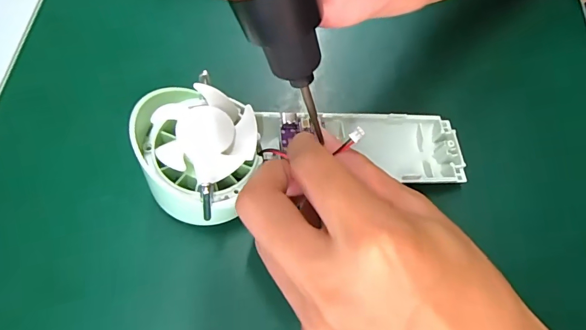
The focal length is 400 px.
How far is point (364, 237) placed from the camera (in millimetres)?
132

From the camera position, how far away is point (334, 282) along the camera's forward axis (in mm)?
136

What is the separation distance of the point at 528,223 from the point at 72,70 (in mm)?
301

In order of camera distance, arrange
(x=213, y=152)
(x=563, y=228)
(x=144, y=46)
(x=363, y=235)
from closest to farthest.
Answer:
1. (x=363, y=235)
2. (x=213, y=152)
3. (x=563, y=228)
4. (x=144, y=46)

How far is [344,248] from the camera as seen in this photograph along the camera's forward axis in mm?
136

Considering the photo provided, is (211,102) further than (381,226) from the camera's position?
Yes

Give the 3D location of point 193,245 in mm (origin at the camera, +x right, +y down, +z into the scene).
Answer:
(-58, 47, 230)

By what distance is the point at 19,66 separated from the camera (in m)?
0.263

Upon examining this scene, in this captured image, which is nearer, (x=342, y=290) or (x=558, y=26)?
(x=342, y=290)

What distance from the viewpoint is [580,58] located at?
277 mm

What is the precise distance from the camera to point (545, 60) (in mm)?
281

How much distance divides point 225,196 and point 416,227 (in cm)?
9.2

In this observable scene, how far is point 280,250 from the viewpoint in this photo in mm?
146

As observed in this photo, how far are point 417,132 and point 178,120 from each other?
13.9 cm

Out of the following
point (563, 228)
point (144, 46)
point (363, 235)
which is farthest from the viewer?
point (144, 46)

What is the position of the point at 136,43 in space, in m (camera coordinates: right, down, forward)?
(-0.107, -0.083, 0.271)

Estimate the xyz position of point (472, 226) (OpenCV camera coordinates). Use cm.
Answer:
(10.2, 3.5, 22.5)

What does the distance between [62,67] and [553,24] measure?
34.7cm

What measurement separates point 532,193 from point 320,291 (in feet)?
0.550

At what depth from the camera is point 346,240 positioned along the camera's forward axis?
13.6 centimetres

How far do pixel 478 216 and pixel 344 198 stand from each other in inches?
4.93

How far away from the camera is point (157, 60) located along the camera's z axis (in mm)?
269

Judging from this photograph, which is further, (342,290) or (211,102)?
(211,102)
